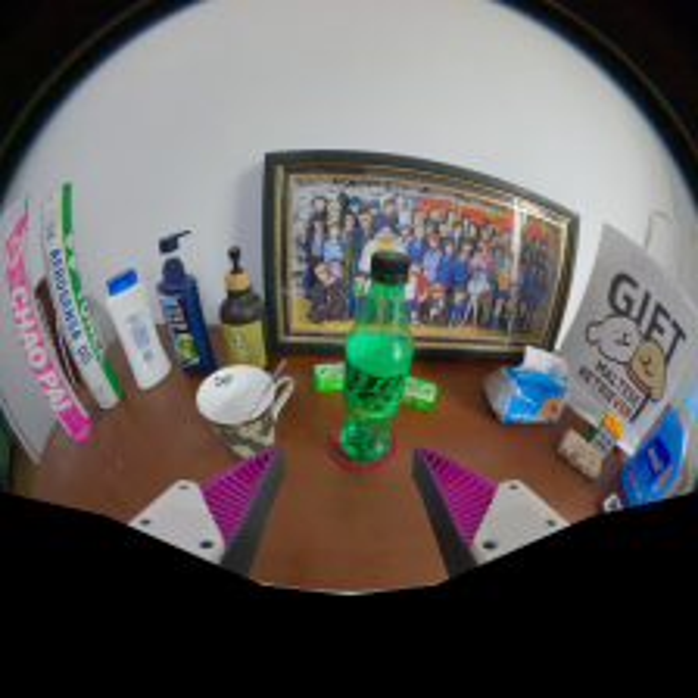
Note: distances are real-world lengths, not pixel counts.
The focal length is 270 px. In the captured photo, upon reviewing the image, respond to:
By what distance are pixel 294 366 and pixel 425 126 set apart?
50.0 centimetres

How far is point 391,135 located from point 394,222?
17.1 centimetres

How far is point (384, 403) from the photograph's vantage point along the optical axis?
24.4 cm

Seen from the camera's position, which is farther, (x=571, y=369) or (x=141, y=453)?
(x=571, y=369)

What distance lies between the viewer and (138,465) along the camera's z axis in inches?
10.50

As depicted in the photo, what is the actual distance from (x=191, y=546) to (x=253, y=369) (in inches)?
10.94

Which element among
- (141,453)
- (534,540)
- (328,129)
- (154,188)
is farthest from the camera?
(154,188)

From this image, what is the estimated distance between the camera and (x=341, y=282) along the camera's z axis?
17.72 inches

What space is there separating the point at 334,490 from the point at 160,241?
411mm

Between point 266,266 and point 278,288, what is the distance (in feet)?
0.144

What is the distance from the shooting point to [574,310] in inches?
20.46

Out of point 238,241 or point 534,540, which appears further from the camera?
point 238,241

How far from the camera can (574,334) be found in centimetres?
37.6

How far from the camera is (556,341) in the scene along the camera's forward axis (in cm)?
47.5

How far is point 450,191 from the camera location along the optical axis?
0.379 meters

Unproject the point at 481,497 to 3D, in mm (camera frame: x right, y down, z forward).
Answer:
(55, 62, 91)

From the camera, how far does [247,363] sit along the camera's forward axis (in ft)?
1.383

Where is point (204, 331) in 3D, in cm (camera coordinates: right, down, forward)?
(-23.5, -2.6, 39.8)

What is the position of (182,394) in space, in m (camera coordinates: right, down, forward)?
(-0.282, 0.078, 0.393)

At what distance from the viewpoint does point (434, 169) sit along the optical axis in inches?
13.57

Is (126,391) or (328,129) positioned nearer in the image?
(328,129)

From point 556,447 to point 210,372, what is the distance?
24.04 inches

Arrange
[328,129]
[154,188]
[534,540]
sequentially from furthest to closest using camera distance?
[154,188] > [328,129] > [534,540]
